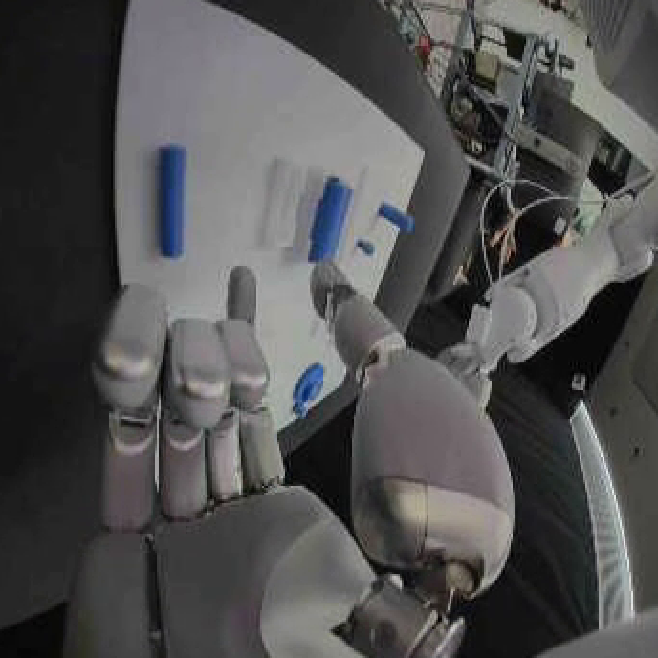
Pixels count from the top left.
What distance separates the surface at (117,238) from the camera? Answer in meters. 0.109m.
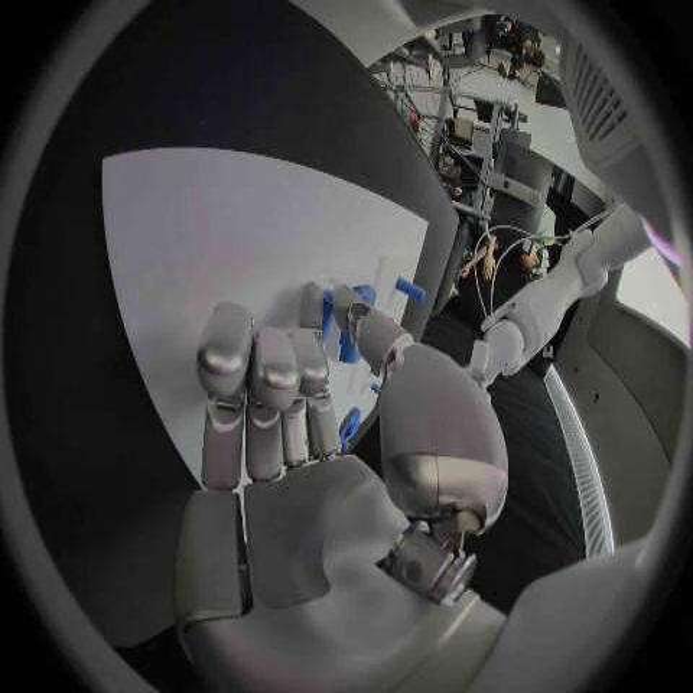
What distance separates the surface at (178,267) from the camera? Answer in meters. 0.071m.
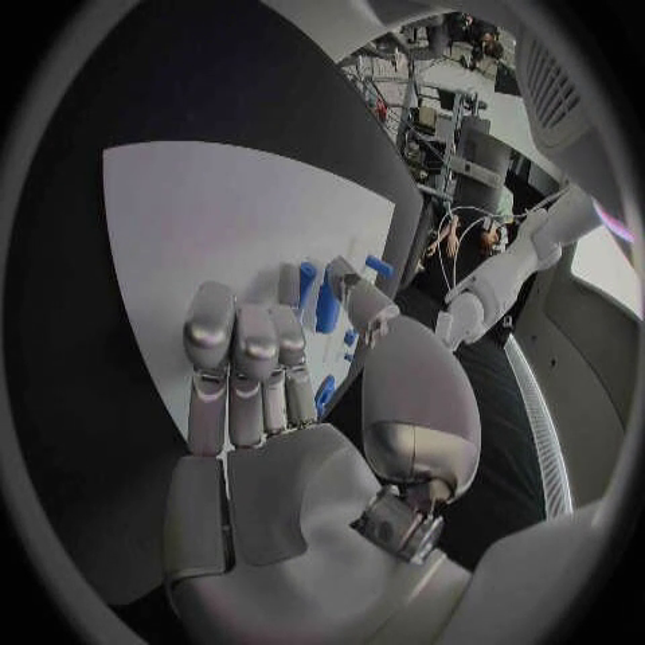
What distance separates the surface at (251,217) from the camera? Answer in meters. 0.108m.
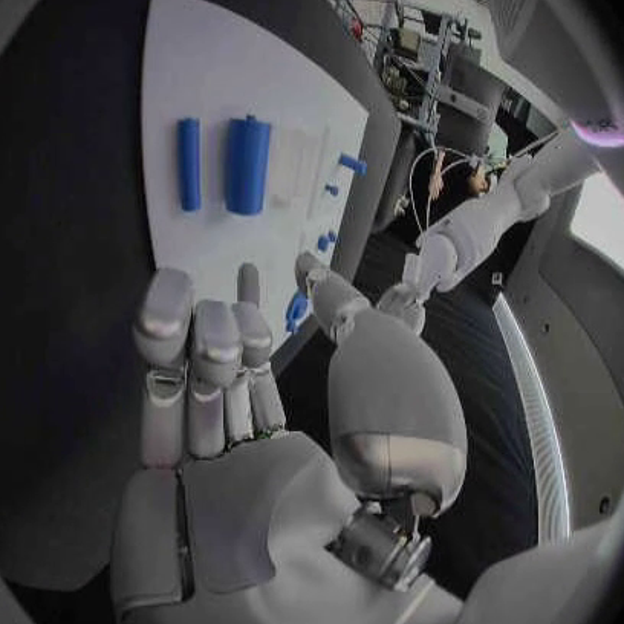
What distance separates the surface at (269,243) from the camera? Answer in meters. 0.245m.
